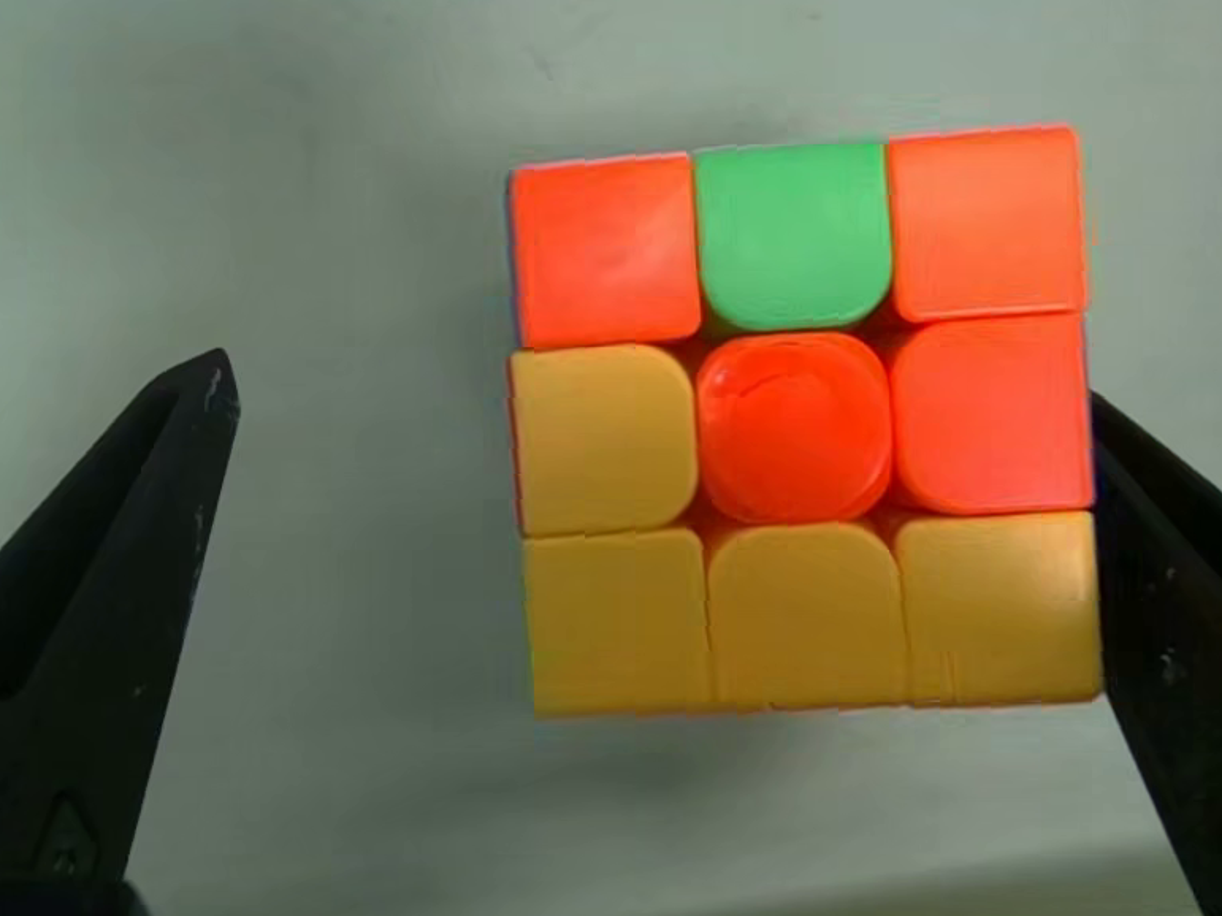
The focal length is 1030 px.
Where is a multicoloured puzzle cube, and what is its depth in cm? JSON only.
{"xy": [805, 404], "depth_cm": 9.7}
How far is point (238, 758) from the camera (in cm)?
16.3
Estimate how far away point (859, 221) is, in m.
0.097
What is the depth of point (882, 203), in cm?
9.7
